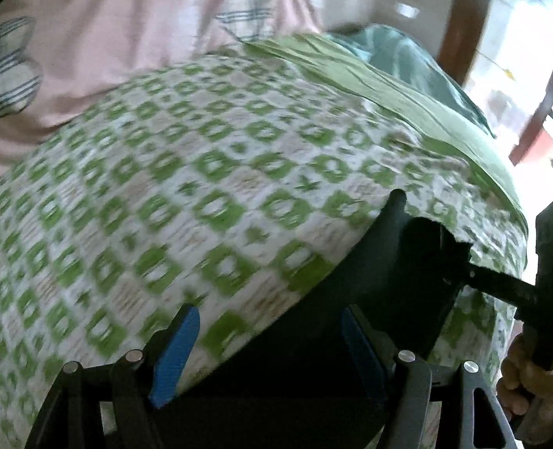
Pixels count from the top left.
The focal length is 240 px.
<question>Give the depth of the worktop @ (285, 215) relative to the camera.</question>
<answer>I'd need a view that shows the worktop, and this one doesn't.</answer>
<question>In this picture, how far from the camera is the spot at (128, 275)?</question>
<answer>Approximately 0.192 meters.</answer>
<question>Distance between the spot at (375, 378) and the spot at (464, 216) please</question>
<answer>About 0.274 meters apart.</answer>
